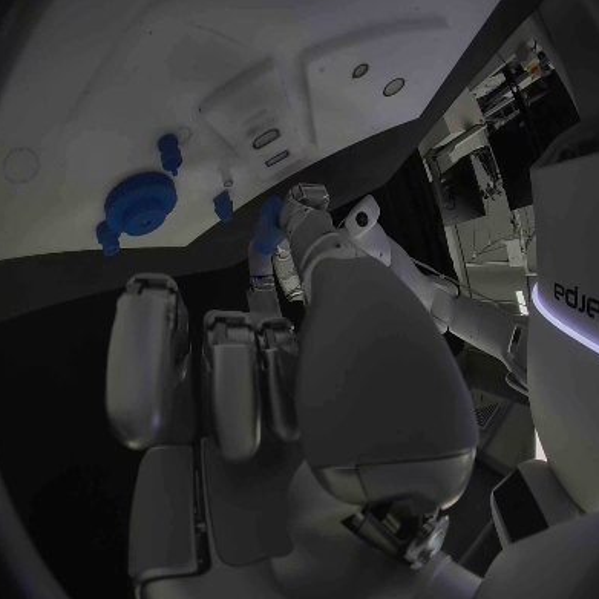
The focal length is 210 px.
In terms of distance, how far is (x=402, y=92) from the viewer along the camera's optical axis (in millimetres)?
141

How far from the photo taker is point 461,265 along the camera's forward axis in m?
2.70

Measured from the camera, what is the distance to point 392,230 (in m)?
1.27

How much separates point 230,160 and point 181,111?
0.246ft

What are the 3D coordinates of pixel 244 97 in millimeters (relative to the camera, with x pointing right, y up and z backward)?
(-34, 96, -97)

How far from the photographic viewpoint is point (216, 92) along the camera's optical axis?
3.60 inches

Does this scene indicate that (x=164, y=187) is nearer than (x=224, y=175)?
Yes

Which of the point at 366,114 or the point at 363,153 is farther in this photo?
the point at 363,153

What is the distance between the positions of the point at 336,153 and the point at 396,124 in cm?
8.9

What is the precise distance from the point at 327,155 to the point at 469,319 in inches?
17.00

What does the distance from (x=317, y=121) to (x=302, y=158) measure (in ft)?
0.23

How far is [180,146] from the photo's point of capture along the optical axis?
0.12 metres

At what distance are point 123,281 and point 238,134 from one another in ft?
0.94

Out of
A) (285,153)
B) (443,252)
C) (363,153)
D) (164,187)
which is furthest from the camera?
(443,252)

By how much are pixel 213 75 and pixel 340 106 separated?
4.30 inches

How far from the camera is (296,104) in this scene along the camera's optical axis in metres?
0.13

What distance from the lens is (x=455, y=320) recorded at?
415 millimetres

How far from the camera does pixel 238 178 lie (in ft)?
0.66

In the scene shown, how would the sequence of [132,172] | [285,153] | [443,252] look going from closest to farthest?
1. [132,172]
2. [285,153]
3. [443,252]

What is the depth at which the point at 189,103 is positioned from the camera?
3.47 inches

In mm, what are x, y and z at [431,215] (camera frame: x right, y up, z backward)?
(912, 464, -1201)

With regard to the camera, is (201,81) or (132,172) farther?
(132,172)

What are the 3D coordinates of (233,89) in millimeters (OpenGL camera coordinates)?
(-39, 97, -91)
